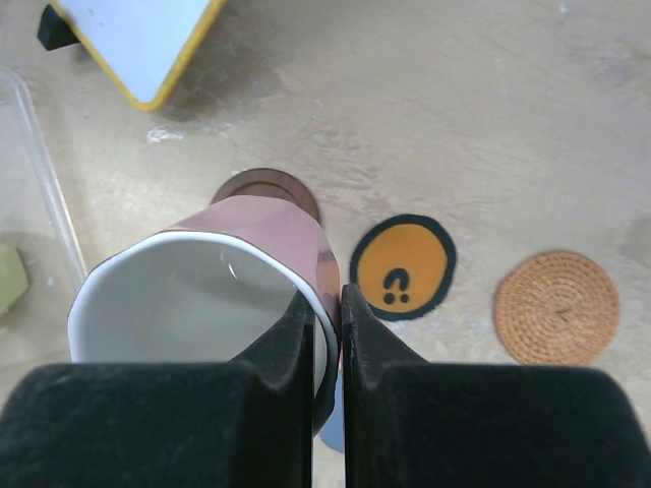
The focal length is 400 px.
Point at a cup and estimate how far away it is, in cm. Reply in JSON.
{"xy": [199, 289], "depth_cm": 16.7}
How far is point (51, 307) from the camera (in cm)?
32.4
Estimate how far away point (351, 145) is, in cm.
31.8
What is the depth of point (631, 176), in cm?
31.8
